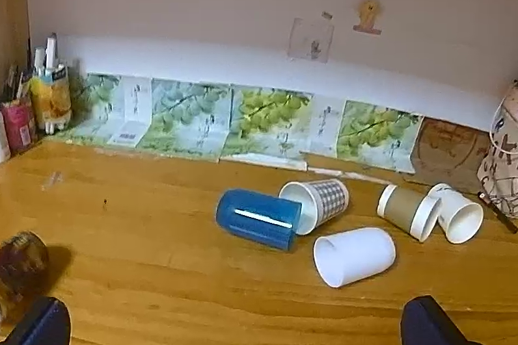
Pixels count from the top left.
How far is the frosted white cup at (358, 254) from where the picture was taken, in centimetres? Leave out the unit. 45.2
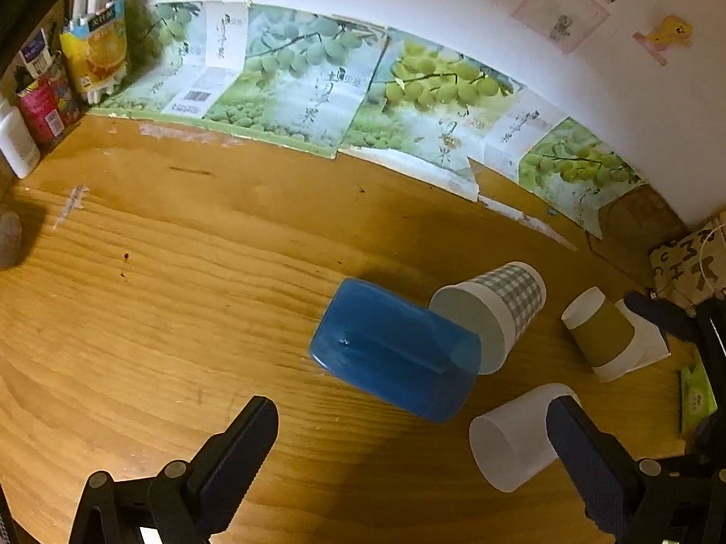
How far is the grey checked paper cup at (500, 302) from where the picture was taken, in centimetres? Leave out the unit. 21.7
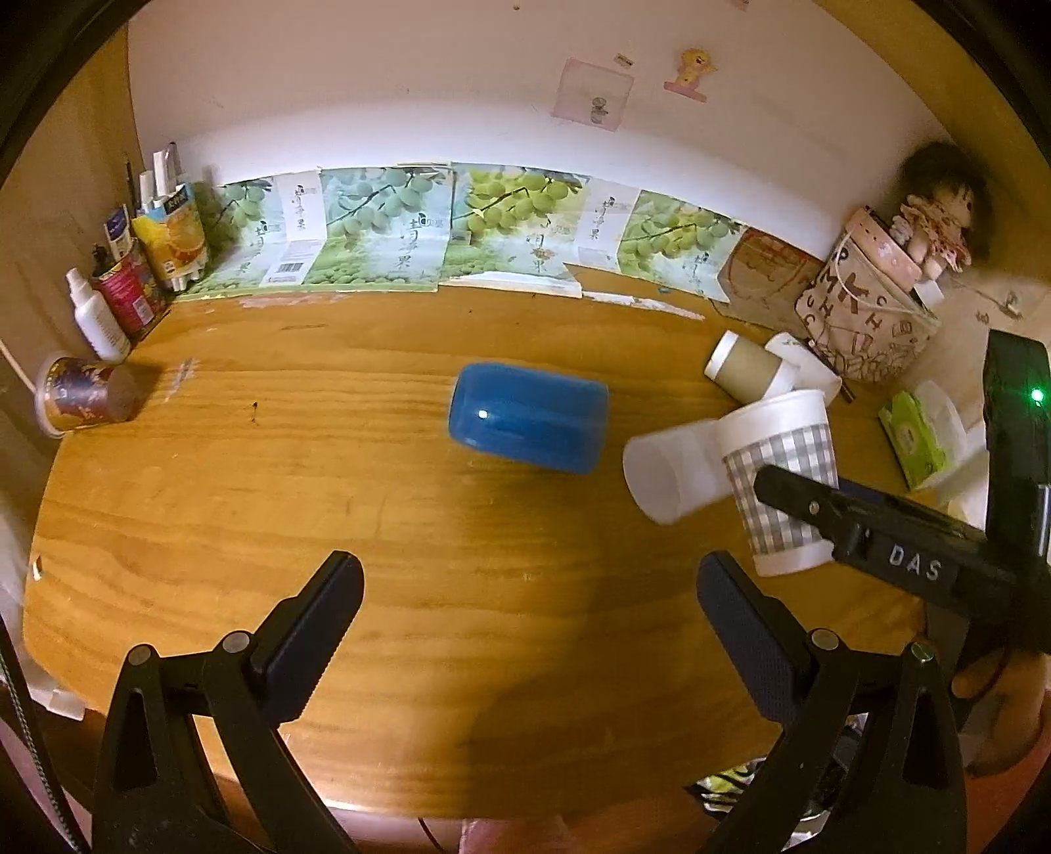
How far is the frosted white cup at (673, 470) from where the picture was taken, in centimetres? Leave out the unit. 24.9
